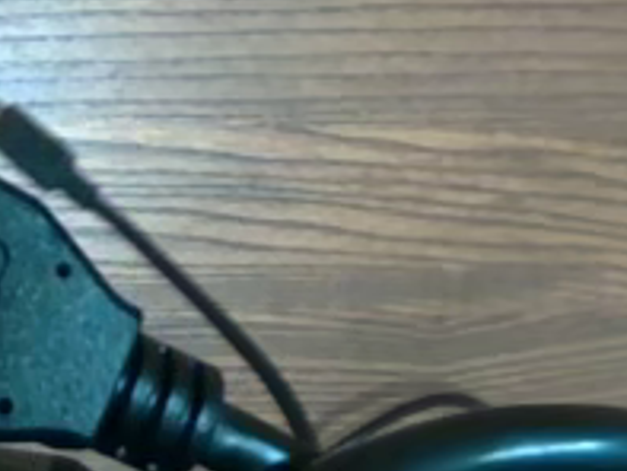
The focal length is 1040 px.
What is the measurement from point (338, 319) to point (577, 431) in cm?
32.0

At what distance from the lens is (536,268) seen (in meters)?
0.445

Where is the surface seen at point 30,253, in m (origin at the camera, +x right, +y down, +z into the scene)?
(-0.024, 0.001, 0.084)

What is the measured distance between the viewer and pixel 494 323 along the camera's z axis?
43.6 cm

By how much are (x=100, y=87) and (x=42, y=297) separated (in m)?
0.284

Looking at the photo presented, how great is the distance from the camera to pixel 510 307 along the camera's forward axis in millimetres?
439

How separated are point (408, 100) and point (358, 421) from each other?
126 mm

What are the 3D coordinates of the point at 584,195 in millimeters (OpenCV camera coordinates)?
(110, -16, 457)

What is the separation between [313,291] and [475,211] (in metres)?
0.079

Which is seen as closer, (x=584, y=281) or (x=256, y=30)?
(x=256, y=30)

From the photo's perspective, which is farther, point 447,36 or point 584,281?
point 584,281

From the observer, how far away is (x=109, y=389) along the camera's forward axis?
0.087 m

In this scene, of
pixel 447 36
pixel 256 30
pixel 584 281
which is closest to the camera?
pixel 256 30

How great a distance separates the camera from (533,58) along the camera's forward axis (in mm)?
445

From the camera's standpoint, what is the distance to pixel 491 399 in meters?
0.436

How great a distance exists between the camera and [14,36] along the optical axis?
1.127 feet

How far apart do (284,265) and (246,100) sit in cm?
6.3

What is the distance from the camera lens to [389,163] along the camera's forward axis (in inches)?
16.25

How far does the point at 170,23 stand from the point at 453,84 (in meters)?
0.120

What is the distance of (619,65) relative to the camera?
0.466m

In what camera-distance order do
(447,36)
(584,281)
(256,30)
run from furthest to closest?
(584,281) > (447,36) > (256,30)

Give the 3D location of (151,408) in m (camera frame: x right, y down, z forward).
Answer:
(-0.014, 0.015, 0.088)
